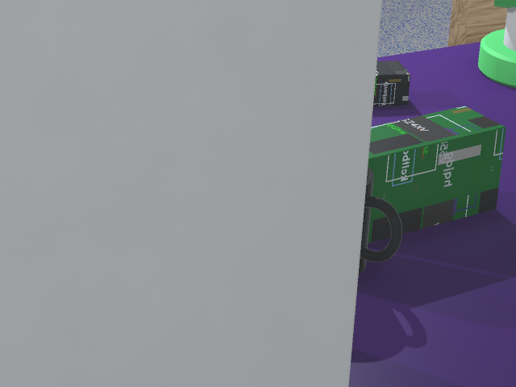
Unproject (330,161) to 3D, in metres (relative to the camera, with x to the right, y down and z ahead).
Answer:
(0.047, -0.021, 1.102)

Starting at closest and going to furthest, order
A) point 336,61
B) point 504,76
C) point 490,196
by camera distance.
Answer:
point 336,61, point 490,196, point 504,76

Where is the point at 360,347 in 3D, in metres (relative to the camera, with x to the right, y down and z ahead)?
(0.085, 0.126, 1.397)

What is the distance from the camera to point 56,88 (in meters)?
0.986

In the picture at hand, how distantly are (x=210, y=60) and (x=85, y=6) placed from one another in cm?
9.3

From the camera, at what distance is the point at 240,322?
44.12 inches

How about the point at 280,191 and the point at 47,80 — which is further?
the point at 280,191

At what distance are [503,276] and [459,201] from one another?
120mm

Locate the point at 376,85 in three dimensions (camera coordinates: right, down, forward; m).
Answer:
(0.131, -0.118, 1.869)

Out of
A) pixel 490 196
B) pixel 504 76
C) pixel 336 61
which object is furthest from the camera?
pixel 504 76

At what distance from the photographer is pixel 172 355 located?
3.624 feet

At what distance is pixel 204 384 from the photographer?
44.39 inches

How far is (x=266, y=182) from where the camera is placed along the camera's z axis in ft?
3.558

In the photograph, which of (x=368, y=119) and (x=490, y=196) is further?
(x=490, y=196)

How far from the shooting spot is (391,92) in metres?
1.877

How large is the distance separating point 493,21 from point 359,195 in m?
2.546

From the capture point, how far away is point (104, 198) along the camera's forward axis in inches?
40.61

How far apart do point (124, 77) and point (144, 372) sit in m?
0.208

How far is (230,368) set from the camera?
44.58 inches

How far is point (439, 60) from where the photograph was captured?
202.4 cm

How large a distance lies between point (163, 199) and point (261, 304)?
116mm

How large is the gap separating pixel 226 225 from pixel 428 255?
0.505 m

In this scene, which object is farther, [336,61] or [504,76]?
[504,76]
